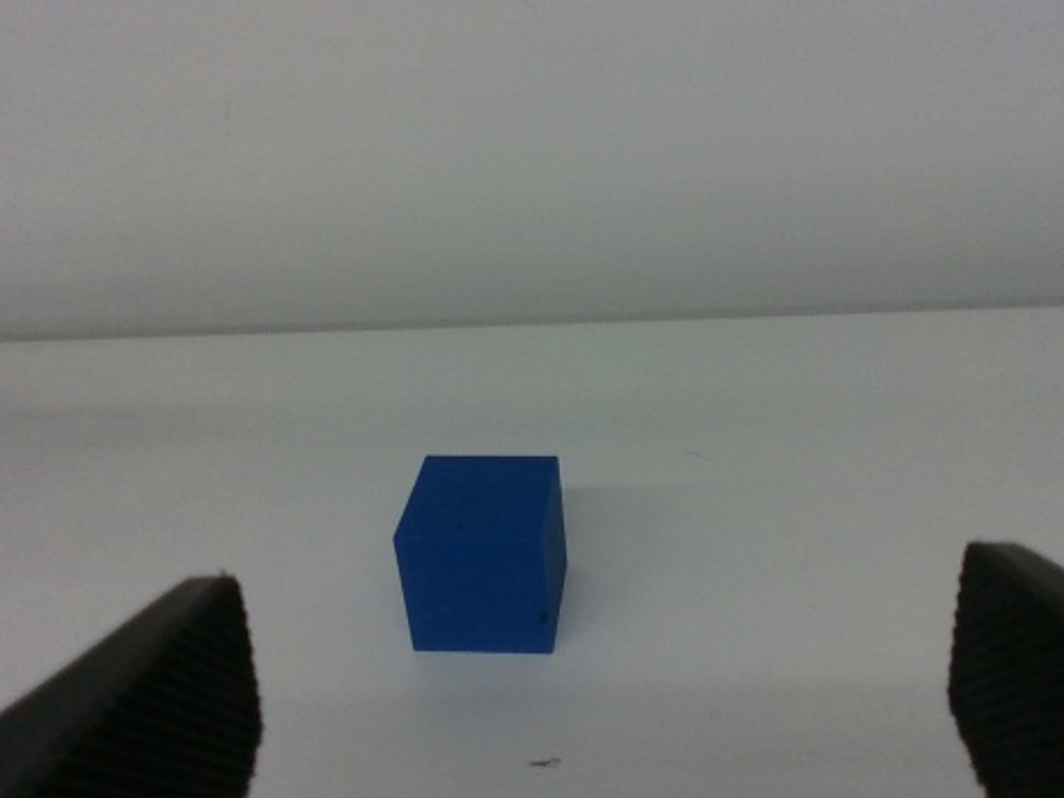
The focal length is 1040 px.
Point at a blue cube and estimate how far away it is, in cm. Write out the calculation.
Pixel: (480, 533)
Edges: (480, 457), (480, 650)
Apparent size = 650 − 457 = 193 px
True size ≈ 6.7 cm
Depth = focal length × true size ÷ apparent size = 1040 × 6.7 ÷ 193 = 36.1 cm
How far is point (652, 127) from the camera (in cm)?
60.0
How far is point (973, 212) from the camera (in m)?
0.621
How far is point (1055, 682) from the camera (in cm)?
9.5
